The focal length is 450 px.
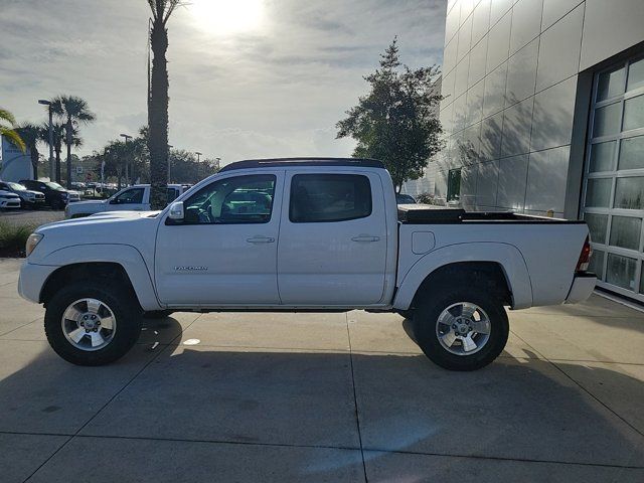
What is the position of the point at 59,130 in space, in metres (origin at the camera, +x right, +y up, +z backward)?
(-25.91, 10.99, -44.25)

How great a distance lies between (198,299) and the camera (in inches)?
175

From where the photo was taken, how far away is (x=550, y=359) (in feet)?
16.0

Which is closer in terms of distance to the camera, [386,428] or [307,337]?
[386,428]

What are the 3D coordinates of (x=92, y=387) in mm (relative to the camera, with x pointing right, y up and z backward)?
(-2065, -1315, -4020)

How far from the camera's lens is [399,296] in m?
4.39

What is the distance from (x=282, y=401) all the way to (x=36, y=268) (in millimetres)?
2726

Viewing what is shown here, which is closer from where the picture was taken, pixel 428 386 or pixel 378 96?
pixel 428 386

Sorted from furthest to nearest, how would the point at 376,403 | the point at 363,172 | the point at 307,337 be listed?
the point at 307,337 > the point at 363,172 > the point at 376,403

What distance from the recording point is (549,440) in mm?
3295

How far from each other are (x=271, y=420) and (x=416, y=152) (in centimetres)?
1730

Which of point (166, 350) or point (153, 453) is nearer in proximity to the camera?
point (153, 453)

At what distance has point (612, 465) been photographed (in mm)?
2994

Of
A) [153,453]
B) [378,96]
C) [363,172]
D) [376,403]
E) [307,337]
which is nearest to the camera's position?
[153,453]

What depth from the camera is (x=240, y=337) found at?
214 inches

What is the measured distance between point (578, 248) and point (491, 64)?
11.1 meters

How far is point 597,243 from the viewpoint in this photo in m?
8.60

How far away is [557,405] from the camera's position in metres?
3.84

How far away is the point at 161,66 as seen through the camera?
1125cm

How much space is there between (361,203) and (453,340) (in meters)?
1.64

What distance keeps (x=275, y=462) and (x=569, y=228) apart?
11.1 ft

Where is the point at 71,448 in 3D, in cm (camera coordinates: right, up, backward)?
(-172, -143, -309)

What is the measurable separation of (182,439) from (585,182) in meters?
8.83
